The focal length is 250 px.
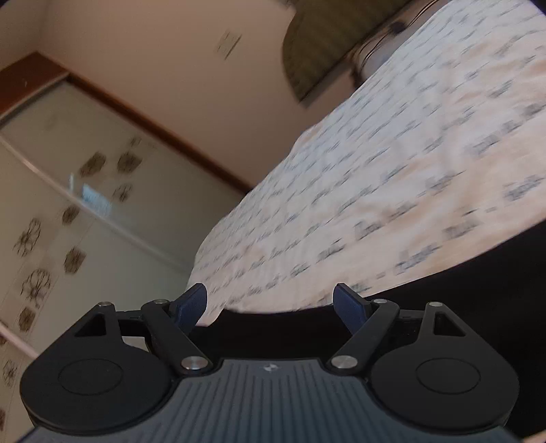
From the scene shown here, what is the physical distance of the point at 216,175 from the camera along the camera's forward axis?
1.802 meters

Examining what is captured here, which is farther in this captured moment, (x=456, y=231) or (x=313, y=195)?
(x=313, y=195)

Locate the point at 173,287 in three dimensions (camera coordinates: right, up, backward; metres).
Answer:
(-0.524, -0.305, -1.210)

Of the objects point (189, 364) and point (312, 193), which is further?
point (312, 193)

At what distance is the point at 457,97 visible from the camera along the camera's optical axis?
23.1 cm

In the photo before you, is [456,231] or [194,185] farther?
[194,185]

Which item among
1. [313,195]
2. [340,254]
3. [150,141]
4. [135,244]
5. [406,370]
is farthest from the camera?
[150,141]

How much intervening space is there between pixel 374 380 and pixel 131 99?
2.011 m

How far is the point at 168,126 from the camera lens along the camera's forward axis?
5.239ft

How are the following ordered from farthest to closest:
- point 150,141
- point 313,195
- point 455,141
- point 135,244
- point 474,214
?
point 150,141 > point 135,244 > point 313,195 > point 455,141 > point 474,214

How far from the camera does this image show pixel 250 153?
167.6 cm

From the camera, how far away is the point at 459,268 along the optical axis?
0.158 m

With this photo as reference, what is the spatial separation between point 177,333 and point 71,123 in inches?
74.95

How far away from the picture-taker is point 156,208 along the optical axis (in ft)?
4.527

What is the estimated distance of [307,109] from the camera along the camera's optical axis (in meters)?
1.337

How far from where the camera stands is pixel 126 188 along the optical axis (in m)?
1.300

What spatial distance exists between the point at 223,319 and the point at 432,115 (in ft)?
1.529

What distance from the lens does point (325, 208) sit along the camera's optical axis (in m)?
0.387

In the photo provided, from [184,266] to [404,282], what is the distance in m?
1.277

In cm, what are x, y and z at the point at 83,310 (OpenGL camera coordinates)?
(-85.5, -36.8, -84.9)

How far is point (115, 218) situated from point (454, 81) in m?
1.460

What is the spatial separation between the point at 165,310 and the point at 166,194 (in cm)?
154.2

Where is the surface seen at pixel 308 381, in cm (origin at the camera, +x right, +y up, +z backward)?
(0.8, -3.5, -5.0)
